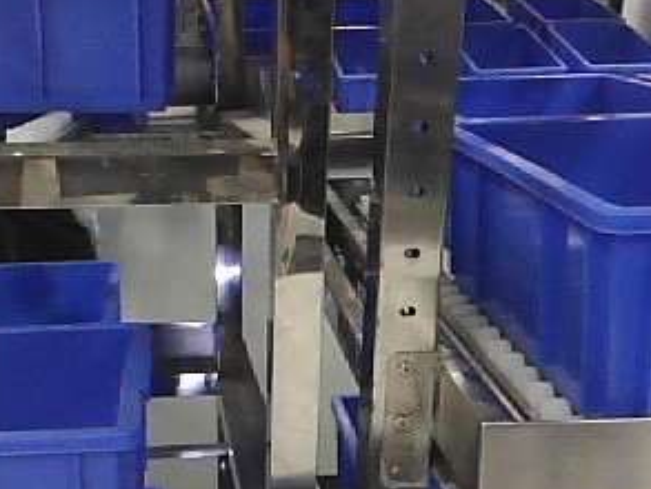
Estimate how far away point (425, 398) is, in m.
0.879
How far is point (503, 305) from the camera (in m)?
0.993
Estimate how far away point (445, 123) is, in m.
0.785
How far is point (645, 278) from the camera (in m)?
0.742
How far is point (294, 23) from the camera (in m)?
0.724
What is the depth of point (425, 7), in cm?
75.2
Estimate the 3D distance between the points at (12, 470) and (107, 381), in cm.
32.6
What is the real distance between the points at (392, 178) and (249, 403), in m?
0.744
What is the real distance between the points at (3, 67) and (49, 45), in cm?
5.3
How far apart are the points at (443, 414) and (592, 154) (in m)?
0.436
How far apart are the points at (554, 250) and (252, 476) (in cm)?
51.9
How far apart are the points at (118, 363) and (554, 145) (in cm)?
51.7
